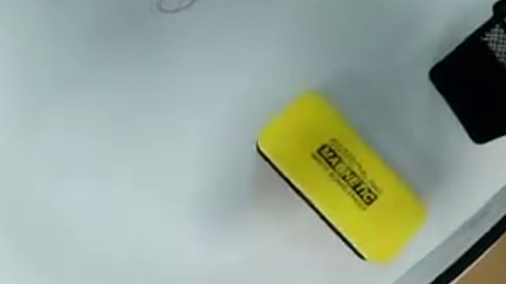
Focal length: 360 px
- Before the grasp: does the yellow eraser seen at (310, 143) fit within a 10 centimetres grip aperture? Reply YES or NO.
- YES
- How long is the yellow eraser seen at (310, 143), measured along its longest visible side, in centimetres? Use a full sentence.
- Based on the photo, the length of the yellow eraser seen at (310, 143) is estimated at 10.8 centimetres.
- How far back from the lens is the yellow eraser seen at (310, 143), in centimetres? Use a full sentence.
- The yellow eraser seen at (310, 143) has a depth from the camera of 21.3 centimetres.
